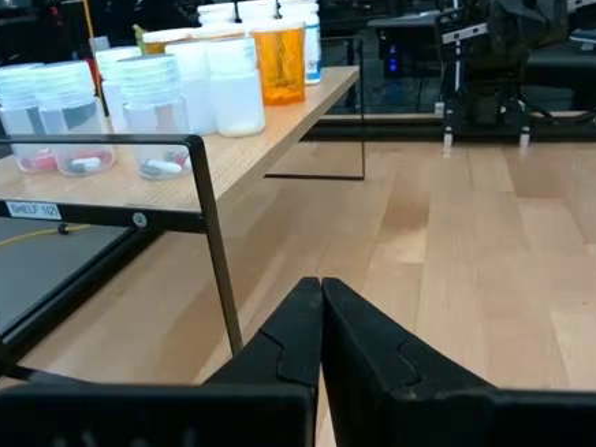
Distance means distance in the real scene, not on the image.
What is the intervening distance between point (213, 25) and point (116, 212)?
22.8cm

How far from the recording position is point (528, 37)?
0.488m

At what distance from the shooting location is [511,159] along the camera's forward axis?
2.007 feet

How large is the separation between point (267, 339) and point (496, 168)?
0.586 meters

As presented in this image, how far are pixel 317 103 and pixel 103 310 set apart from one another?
0.840 feet

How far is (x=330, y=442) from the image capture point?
25.2 cm

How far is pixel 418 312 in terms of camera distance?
348mm

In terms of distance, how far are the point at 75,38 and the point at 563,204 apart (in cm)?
229.7

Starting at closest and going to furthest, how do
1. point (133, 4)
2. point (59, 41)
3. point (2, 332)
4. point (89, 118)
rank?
point (89, 118) → point (2, 332) → point (59, 41) → point (133, 4)

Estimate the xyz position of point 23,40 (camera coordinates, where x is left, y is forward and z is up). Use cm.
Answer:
(127.9, 199.5, 85.4)

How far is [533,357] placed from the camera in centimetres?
29.8

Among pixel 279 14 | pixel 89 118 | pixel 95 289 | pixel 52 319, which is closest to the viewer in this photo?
pixel 89 118

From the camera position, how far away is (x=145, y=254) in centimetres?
45.9

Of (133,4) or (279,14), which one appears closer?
(279,14)

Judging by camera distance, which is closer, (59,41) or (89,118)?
(89,118)

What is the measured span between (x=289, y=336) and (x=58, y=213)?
0.638ft

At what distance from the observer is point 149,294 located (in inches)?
15.46

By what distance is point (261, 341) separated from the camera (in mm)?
72

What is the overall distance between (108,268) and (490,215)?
0.395m

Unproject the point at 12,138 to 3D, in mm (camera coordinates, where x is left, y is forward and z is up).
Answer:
(166, 249, 49)

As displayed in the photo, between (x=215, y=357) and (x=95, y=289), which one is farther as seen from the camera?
(x=95, y=289)

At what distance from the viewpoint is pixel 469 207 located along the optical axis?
1.634 feet

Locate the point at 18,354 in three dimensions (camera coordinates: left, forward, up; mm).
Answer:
(214, 328, -101)
